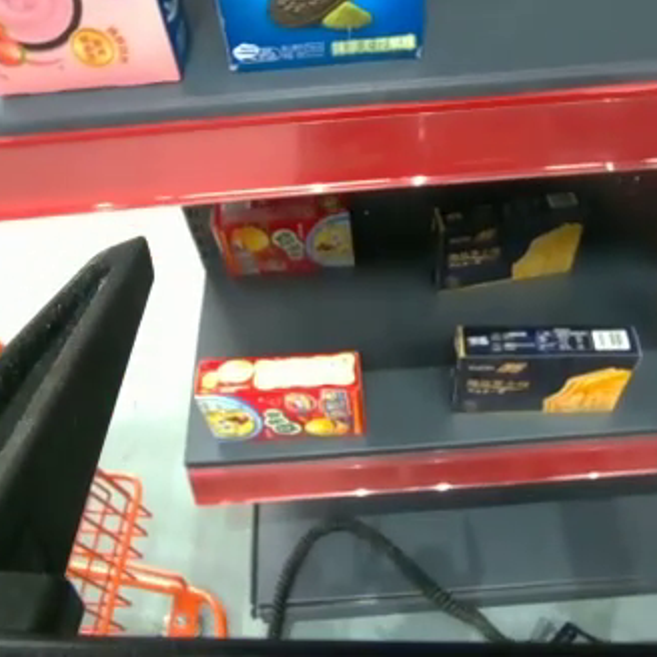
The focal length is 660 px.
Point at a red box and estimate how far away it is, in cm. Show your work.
Location: (281, 397)
Edge pixels: (197, 401), (361, 393)
Size in pixels = √((361 − 197)² + (401 − 393)²) = 164 px
Actual size ≈ 16.6 cm
Depth = focal length × actual size / size in pixels = 660 × 16.6 / 164 = 66.8 cm
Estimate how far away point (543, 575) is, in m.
1.028
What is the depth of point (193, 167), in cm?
31.7
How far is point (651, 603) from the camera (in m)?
1.024
